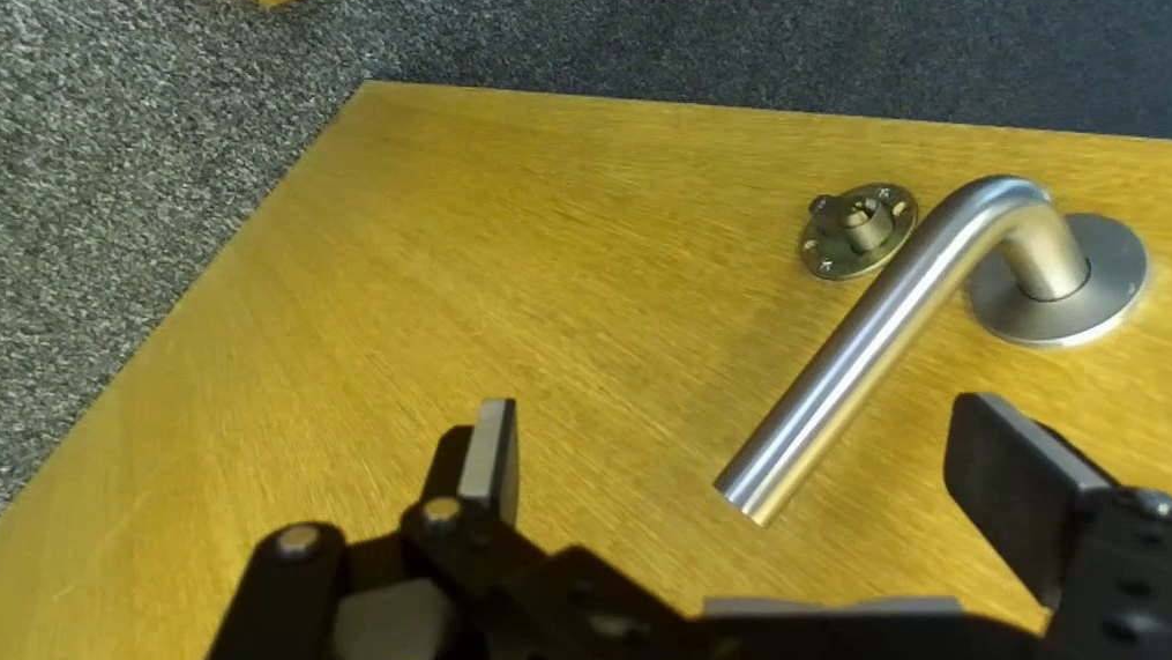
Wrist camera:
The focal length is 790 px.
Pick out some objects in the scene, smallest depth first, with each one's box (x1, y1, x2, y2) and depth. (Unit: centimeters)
1. silver metal door handle: [715, 176, 1148, 525]; 24.0 cm
2. round brass mounting plate: [798, 183, 919, 281]; 32.4 cm

